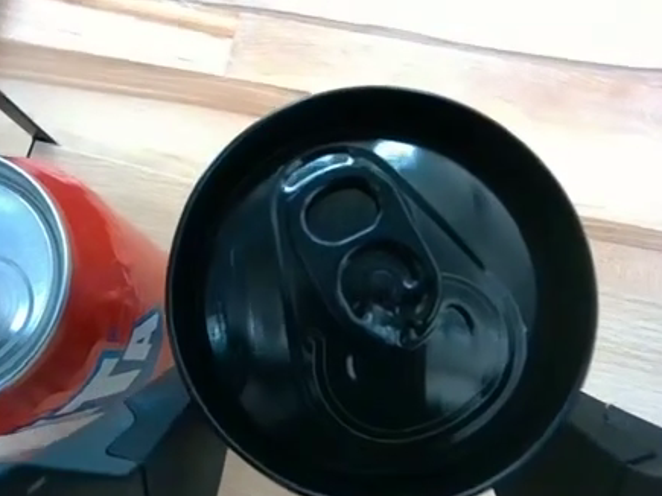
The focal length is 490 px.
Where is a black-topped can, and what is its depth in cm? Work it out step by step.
Pixel: (382, 289)
Edge pixels: (228, 147), (533, 451)
Size in pixels = √((533 - 228)² + (451 - 147)²) = 431 px
Physical size ≈ 7.2 cm
Depth = focal length · physical size / size in pixels = 490 · 7.2 / 431 = 8.2 cm
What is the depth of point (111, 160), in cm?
27.8
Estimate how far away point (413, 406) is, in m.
0.085
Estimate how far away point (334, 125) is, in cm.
9.3
